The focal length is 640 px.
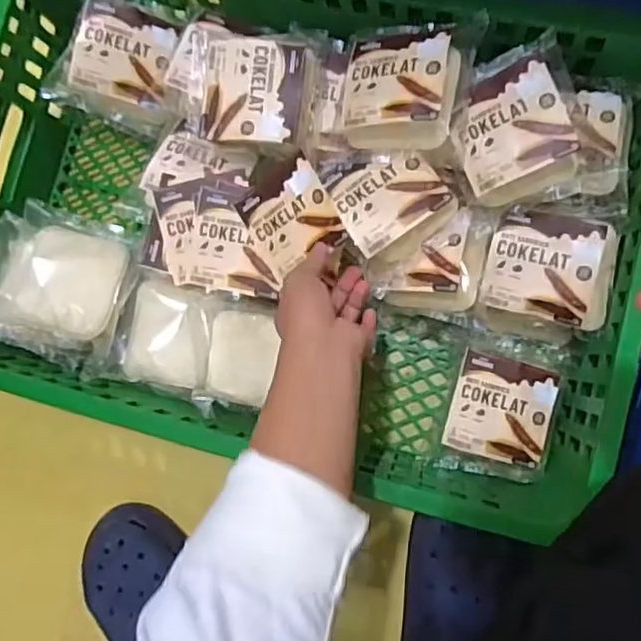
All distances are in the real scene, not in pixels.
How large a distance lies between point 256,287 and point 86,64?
10.62 inches

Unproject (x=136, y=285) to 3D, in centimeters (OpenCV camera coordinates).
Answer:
(-17.5, -3.6, 62.1)

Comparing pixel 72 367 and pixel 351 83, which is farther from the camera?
pixel 72 367

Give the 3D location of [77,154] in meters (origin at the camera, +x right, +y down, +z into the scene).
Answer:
(-0.268, -0.187, 0.715)

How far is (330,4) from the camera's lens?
558 millimetres

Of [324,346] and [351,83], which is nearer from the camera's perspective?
[324,346]

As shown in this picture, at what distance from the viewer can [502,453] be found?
0.571 m

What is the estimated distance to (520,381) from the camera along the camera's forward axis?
569mm

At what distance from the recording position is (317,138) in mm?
569

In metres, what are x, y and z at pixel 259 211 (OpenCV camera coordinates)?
(-0.054, -0.101, 0.577)

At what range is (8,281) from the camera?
62.8 centimetres

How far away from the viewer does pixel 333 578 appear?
348 mm

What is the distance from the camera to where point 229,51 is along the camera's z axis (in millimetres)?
551

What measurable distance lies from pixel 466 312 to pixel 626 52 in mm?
270

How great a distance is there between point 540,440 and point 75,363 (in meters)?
0.441

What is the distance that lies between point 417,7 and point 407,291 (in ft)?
0.802

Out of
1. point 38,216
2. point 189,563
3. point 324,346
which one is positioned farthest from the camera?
point 38,216

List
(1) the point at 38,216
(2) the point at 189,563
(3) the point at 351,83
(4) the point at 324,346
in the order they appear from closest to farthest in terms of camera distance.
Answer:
(2) the point at 189,563
(4) the point at 324,346
(3) the point at 351,83
(1) the point at 38,216

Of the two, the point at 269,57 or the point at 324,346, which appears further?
the point at 269,57

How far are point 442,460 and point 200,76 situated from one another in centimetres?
41.8

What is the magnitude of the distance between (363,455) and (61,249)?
348 millimetres

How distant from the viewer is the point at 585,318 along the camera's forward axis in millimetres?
526

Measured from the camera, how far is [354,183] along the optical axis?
542 millimetres
